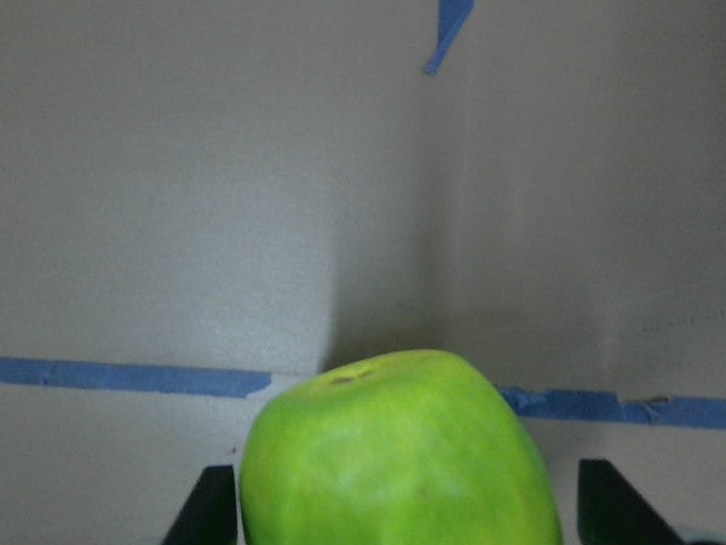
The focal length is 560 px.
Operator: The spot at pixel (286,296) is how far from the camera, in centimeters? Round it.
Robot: Depth: 18 cm.
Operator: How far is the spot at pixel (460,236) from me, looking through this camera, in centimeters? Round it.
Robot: Approximately 17 cm.
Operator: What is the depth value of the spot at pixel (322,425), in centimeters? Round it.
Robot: Depth: 15 cm.
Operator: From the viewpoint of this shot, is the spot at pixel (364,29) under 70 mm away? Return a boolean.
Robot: false
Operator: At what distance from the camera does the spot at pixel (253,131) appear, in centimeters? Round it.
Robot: It's about 17 cm away.
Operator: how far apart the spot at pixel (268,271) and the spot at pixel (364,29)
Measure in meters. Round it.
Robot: Around 0.08 m, point to point.
